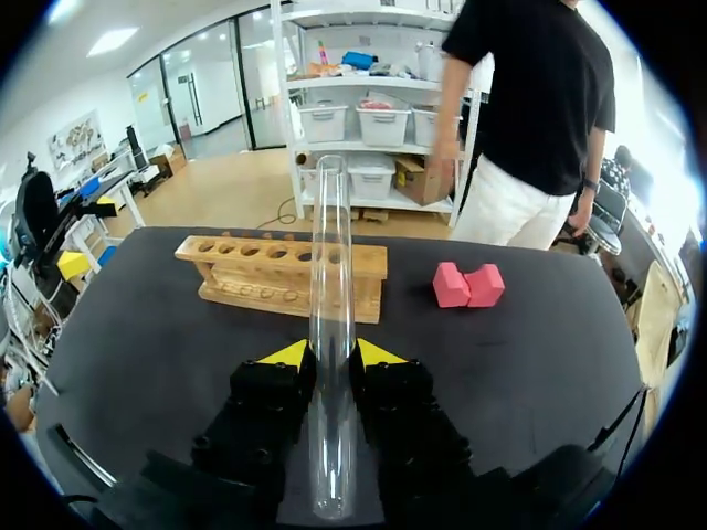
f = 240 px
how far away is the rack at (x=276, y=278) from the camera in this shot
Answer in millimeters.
287 mm
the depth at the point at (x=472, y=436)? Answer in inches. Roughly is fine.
6 in
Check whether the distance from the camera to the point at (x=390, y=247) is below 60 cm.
yes
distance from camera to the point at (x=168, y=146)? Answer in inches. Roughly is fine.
111 in
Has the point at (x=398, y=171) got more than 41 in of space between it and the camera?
yes
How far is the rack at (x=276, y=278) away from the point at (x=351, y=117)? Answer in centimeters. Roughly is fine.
154 cm
